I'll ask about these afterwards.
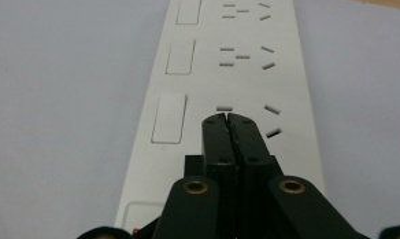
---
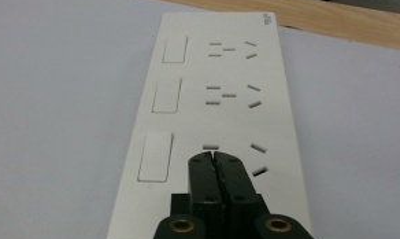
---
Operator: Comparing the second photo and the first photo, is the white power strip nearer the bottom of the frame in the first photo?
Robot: no
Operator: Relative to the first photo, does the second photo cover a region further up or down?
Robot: up
